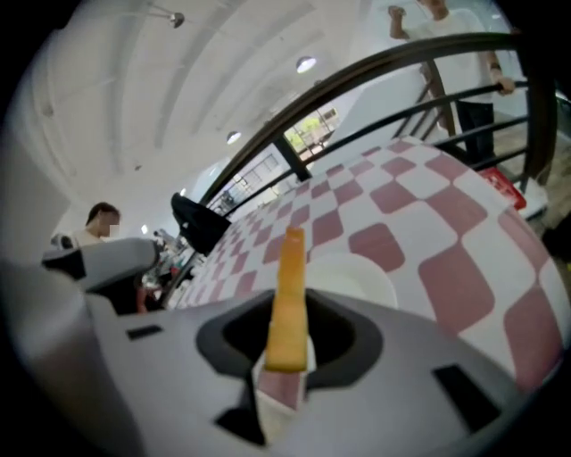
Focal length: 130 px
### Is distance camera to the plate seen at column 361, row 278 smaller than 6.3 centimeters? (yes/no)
No.

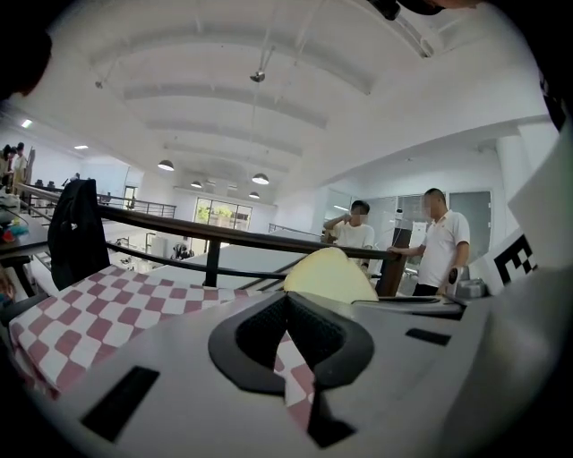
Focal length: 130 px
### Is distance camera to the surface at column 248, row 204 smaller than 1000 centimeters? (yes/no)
Yes.

